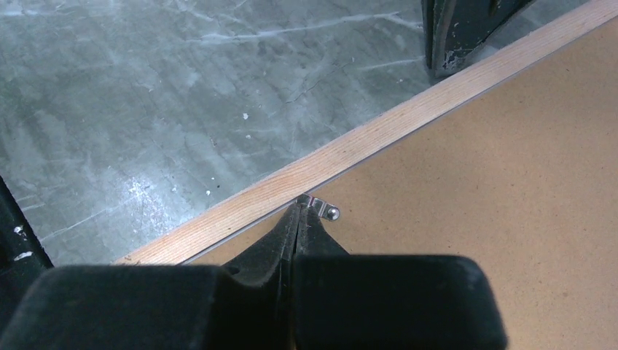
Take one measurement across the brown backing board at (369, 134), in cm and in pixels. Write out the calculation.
True span ≈ 1.5 cm
Edges: (363, 124), (378, 150)
Apparent span = √((378 − 363)² + (150 − 124)²) = 30 px
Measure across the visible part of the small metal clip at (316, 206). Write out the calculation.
True span ≈ 2.3 cm
Edges: (298, 197), (338, 217)
Apparent span = √((338 − 298)² + (217 − 197)²) = 45 px
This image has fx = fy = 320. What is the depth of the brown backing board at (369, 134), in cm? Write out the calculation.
Depth = focal length × true span / apparent span = 320 × 1.5 / 30 = 16.0 cm
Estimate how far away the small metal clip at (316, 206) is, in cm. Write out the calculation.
Depth = focal length × true span / apparent span = 320 × 2.3 / 45 = 16.4 cm
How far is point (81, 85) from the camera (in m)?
0.161
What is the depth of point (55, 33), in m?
0.161
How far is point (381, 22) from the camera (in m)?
0.183
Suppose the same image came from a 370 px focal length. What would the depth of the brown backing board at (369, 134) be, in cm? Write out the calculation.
Depth = focal length × true span / apparent span = 370 × 1.5 / 30 = 18.5 cm
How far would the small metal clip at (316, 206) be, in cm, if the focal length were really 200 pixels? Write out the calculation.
Depth = focal length × true span / apparent span = 200 × 2.3 / 45 = 10.2 cm
